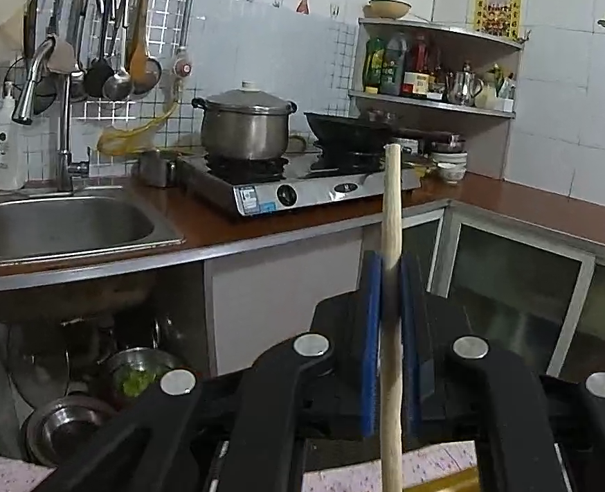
From the viewpoint of this photo, the surface at (154, 86) is 121 centimeters away.
The picture puts the surface at (218, 222) at a depth of 101 centimeters.
The camera sees the surface at (52, 161) at a depth of 109 centimeters.
In camera coordinates, the surface at (306, 276) has a depth of 119 centimeters.
